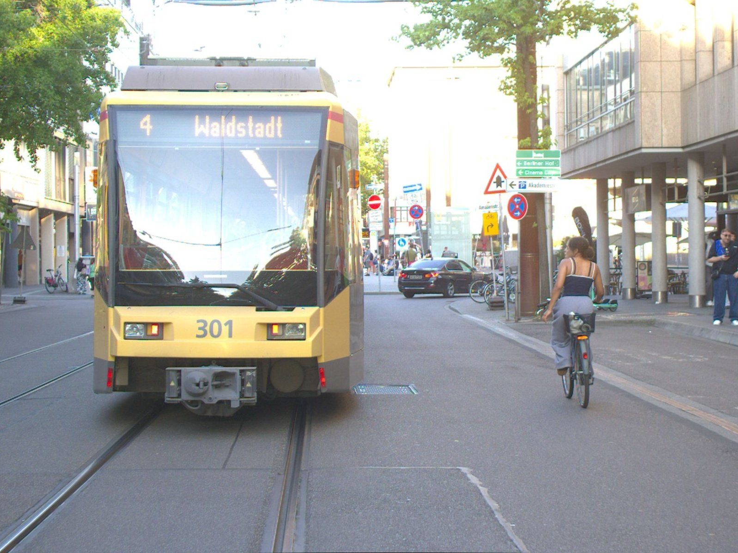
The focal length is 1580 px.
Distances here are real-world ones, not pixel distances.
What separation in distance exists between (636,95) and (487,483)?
32.5 metres

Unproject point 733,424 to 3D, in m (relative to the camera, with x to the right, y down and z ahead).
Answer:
(3.42, 1.38, 14.79)

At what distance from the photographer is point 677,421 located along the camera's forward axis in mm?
14993

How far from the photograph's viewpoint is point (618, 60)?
4416 cm

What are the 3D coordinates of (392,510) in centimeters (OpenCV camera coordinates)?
(14, 140, 953)

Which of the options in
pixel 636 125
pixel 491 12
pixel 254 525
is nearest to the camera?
pixel 254 525

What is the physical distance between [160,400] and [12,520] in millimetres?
5977

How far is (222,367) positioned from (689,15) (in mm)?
27003

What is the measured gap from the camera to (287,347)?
1325 cm

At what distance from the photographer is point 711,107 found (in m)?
36.4

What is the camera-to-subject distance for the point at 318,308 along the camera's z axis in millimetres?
13393

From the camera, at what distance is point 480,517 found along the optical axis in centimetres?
933

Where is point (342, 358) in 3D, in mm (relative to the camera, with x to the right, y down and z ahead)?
(-223, 700, 13559)

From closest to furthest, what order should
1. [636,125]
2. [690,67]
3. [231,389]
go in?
1. [231,389]
2. [690,67]
3. [636,125]

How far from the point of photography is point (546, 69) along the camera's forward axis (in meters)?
38.4

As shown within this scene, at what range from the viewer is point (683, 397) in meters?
17.7

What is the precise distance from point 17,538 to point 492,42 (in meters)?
25.4

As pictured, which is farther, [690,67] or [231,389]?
[690,67]

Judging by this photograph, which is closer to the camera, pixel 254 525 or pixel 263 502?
pixel 254 525

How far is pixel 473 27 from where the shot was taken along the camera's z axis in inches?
1321

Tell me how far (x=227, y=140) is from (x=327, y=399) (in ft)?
10.1

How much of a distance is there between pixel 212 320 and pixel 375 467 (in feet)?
7.38

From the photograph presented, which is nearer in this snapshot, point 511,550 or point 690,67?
point 511,550
